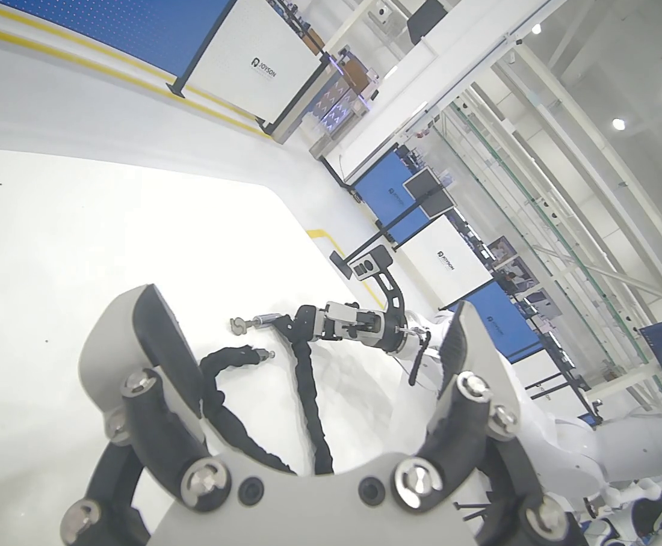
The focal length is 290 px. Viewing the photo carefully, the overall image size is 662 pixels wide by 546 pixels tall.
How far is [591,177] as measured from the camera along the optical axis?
3854mm

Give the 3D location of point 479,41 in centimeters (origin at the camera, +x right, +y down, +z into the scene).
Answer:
(163.9, -255.1, 321.1)

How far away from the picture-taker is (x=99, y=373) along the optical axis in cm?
7.2

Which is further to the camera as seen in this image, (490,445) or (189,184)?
(189,184)

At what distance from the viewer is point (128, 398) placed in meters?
0.067

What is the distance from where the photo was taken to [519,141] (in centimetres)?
425.9

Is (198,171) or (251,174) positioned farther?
(251,174)

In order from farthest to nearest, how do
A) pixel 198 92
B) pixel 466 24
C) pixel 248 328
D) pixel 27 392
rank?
1. pixel 466 24
2. pixel 198 92
3. pixel 248 328
4. pixel 27 392

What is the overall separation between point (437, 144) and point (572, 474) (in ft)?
15.607

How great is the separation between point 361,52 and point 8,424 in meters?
5.117

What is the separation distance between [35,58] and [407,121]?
11.793 feet

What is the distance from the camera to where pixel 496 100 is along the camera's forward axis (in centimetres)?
427.2

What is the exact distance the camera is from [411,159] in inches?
164.26

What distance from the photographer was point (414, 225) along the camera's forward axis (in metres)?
4.145

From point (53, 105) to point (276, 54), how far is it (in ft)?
6.574

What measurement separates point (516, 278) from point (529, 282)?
19.3 cm

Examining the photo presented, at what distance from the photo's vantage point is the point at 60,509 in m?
0.150

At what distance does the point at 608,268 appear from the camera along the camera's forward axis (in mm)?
4184

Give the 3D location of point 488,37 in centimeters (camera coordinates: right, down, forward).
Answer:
(171.4, -255.4, 315.8)

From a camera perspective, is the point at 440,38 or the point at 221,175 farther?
the point at 440,38

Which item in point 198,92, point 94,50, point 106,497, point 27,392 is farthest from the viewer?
point 198,92

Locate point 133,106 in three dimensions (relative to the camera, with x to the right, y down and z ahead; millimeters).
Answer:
(-1316, -1122, 1796)

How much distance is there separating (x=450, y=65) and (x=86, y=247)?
13.922 ft
